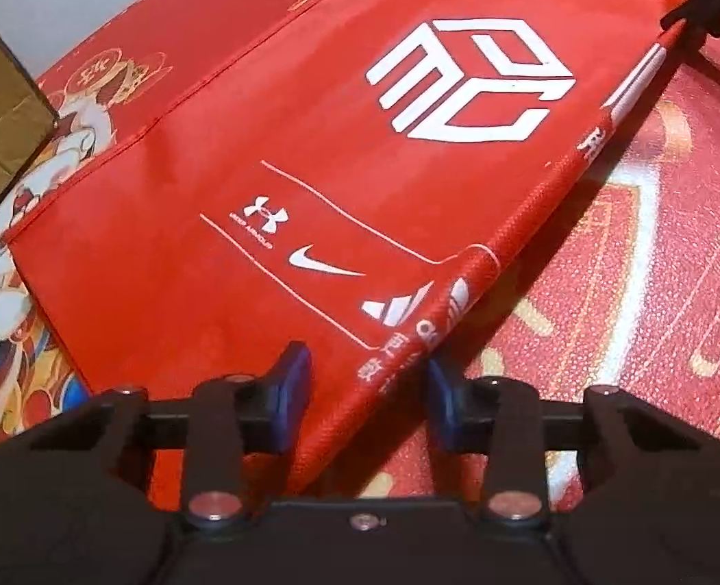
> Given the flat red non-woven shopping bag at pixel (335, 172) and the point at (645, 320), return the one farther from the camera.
flat red non-woven shopping bag at pixel (335, 172)
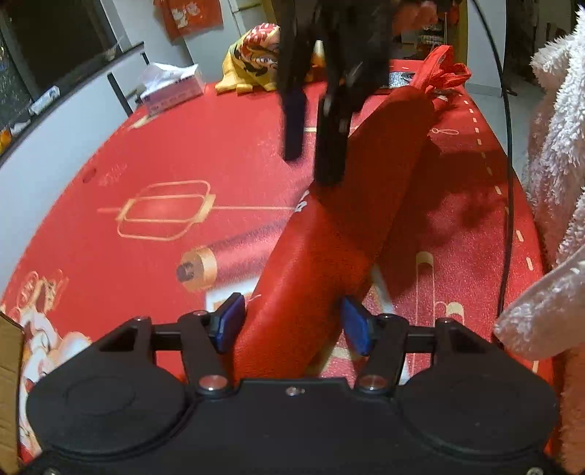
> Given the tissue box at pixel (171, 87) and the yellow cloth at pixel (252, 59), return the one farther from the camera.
tissue box
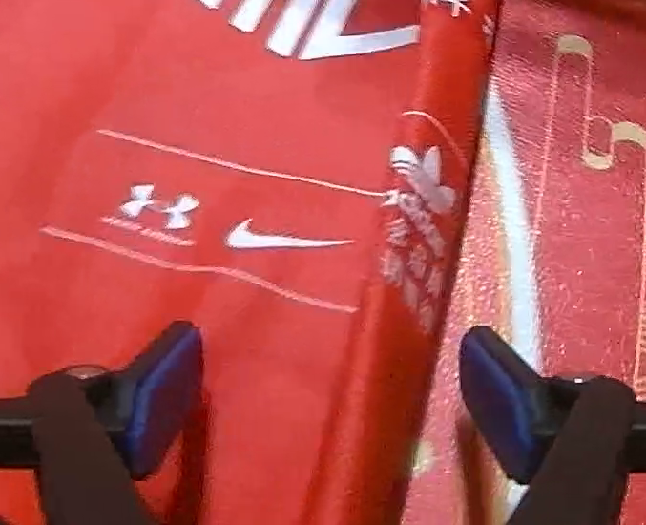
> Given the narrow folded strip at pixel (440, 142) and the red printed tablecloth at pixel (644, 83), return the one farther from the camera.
red printed tablecloth
